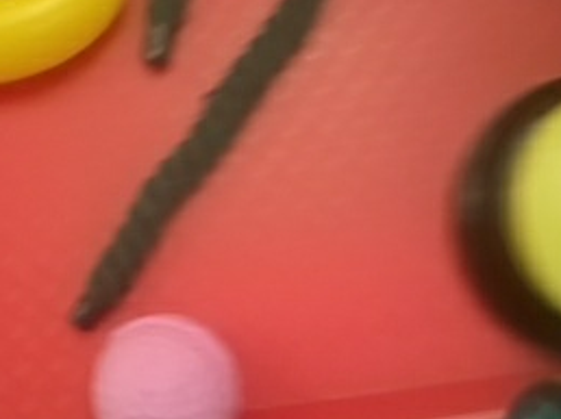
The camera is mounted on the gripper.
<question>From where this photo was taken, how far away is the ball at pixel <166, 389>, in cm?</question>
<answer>18.7</answer>
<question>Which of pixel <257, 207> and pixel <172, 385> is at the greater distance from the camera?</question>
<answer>pixel <257, 207></answer>
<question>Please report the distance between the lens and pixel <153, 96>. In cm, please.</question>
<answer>23.1</answer>
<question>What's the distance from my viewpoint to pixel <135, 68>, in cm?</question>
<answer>23.2</answer>
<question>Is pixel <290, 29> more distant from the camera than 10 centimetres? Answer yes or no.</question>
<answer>Yes.</answer>
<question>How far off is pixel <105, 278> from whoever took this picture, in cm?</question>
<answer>21.5</answer>
